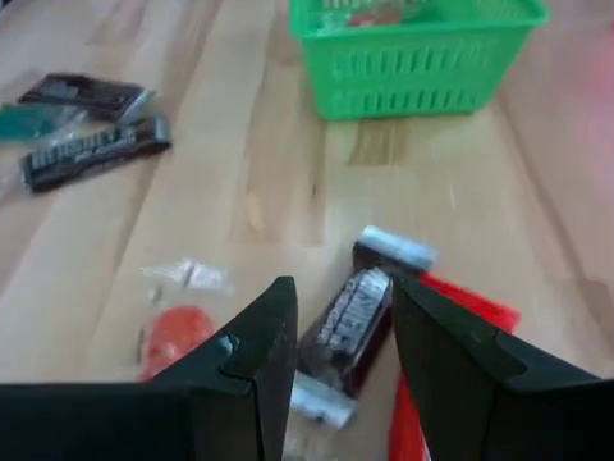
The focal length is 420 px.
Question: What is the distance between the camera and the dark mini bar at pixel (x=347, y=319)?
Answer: 15 cm.

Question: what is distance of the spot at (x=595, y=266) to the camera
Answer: 16 cm.

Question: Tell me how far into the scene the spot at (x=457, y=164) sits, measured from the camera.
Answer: 20 cm.

